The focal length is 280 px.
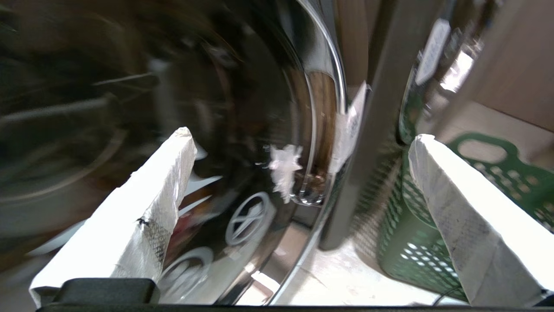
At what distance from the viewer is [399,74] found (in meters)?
0.44

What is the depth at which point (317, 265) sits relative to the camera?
31.67 inches

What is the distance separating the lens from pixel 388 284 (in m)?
0.77

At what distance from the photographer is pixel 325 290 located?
29.66 inches

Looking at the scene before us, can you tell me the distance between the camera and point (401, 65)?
0.43 m

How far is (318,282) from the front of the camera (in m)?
0.77
